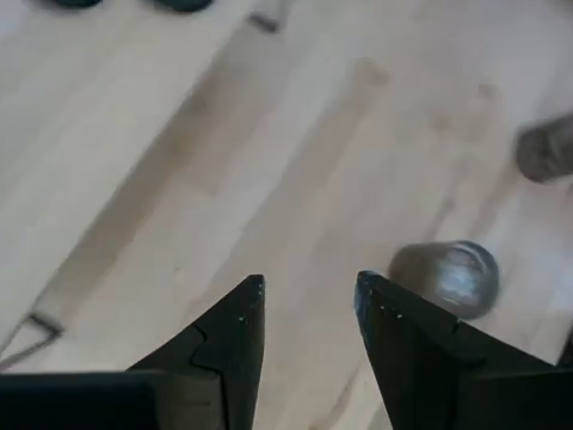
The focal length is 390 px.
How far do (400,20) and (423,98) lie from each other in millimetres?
105

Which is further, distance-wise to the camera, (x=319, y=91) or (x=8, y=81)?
(x=319, y=91)

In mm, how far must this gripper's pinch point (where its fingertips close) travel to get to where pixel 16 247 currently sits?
218

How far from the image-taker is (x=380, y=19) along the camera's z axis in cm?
49.3

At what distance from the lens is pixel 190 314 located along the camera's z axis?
0.397 m

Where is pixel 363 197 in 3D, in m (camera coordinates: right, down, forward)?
(0.090, -0.020, 0.459)

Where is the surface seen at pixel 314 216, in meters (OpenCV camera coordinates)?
(0.031, 0.002, 0.442)

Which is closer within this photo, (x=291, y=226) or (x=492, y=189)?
(x=291, y=226)

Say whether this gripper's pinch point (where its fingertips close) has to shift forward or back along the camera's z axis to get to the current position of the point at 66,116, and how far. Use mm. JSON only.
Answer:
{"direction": "forward", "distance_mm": 143}

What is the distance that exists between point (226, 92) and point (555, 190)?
1.478ft

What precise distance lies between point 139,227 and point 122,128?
0.158m

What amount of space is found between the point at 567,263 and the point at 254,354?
0.575m

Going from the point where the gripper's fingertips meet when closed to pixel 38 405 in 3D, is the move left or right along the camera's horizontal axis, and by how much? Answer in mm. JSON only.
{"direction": "left", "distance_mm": 29}

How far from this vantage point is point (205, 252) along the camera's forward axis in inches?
16.08

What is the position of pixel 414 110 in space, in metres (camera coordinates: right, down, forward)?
(0.160, -0.130, 0.489)

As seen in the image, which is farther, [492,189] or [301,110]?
[492,189]

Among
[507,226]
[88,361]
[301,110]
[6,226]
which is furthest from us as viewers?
[507,226]

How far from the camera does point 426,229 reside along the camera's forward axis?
47.4 cm

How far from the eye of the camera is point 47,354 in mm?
361

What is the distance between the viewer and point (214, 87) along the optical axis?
1.416ft

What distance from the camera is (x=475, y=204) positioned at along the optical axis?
494 mm

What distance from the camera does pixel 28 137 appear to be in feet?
0.805

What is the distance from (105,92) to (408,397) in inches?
10.48

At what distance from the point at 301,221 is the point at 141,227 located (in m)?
0.173

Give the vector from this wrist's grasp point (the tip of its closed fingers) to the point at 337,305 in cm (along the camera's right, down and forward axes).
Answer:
(5.1, 8.1, 32.7)

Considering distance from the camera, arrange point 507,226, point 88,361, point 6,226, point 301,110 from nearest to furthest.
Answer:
point 6,226, point 88,361, point 301,110, point 507,226

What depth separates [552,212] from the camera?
0.522 m
